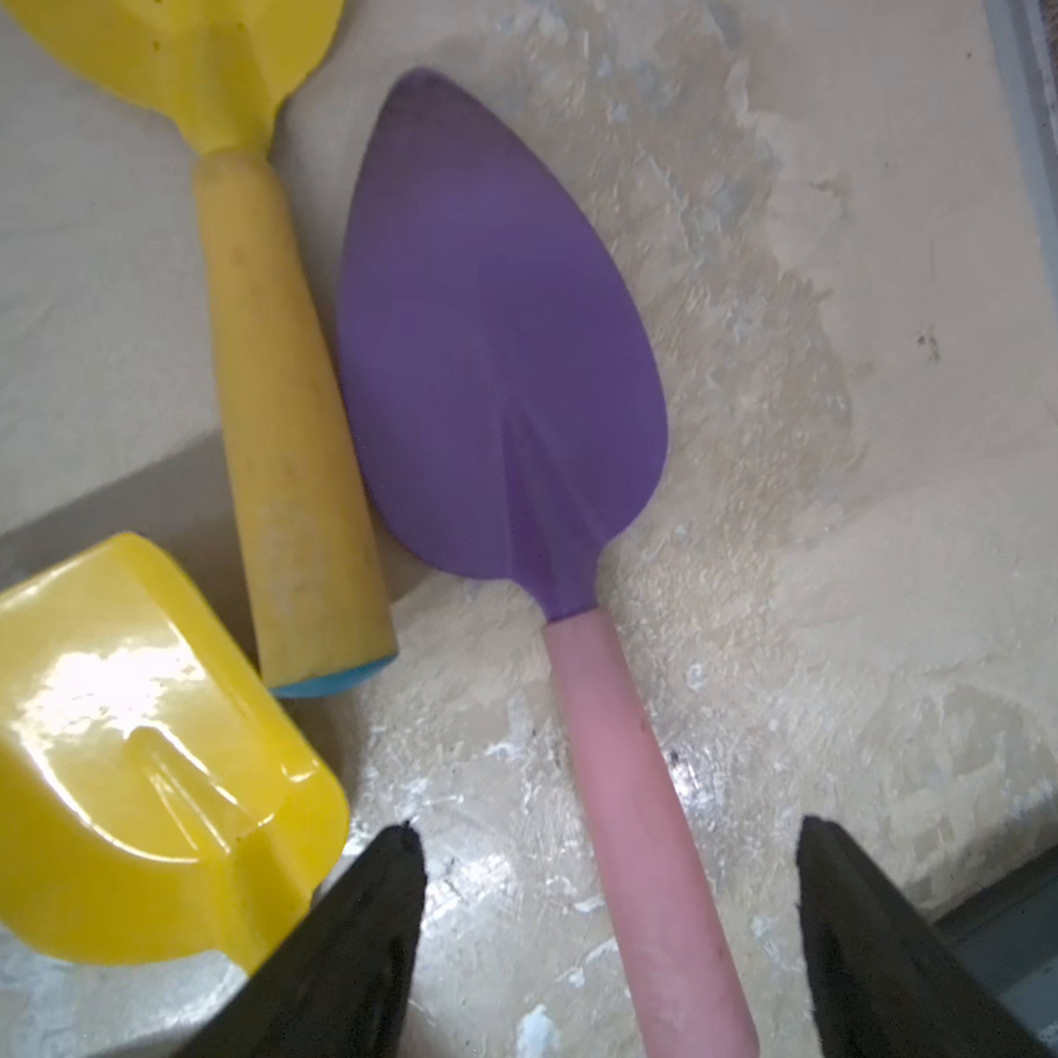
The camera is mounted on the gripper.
Prompt: real length of the yellow handle? Report lengths in centimetres.
Response: 10.4 cm

Prompt: camera to the yellow shovel @ (204,60) distance pls
Report lengths in centimetres.
Response: 12.8 cm

Prompt: How far is the yellow handle @ (304,523) to the yellow shovel @ (204,60)? Report lengths in centimetres.
Response: 9.7 cm

